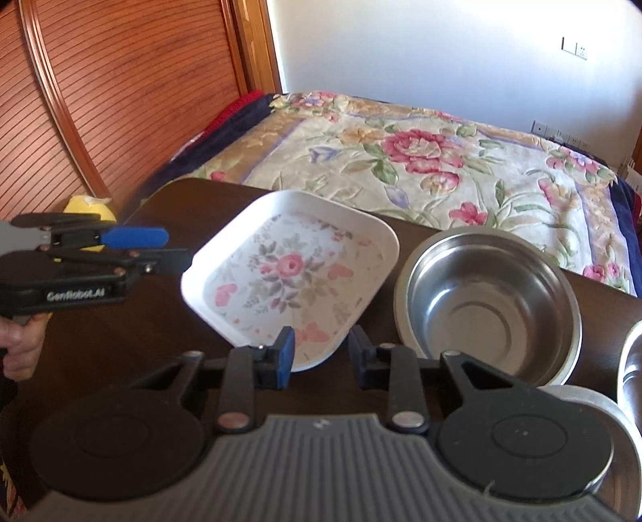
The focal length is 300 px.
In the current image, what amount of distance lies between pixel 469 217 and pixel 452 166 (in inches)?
8.02

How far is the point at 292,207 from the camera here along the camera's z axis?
255 mm

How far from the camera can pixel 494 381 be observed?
0.217ft

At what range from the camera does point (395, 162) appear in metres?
0.76

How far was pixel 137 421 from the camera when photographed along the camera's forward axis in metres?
0.05

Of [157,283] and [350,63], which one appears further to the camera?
[350,63]

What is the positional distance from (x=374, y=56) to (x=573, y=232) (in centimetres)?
147.5

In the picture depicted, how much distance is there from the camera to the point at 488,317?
18.2 cm

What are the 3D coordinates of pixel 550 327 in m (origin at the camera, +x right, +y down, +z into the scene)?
(0.152, 0.042, 0.151)

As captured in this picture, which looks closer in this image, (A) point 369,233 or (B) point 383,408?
(B) point 383,408

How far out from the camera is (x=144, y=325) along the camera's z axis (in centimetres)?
21.0

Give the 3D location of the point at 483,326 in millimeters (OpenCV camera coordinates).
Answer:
(110, 43, 179)

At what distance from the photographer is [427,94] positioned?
1459mm

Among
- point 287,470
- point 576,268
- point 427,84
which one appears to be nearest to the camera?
point 287,470

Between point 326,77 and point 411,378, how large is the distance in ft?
6.58

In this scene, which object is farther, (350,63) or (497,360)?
(350,63)

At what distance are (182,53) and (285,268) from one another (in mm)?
870

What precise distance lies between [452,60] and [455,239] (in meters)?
1.66

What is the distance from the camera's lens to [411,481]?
0.134 ft

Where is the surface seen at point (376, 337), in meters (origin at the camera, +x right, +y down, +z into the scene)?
(0.034, 0.047, 0.184)

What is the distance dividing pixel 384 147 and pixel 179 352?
0.80 metres

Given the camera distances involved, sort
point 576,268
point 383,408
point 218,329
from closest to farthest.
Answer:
point 383,408, point 218,329, point 576,268

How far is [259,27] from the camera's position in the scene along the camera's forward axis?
1380 mm
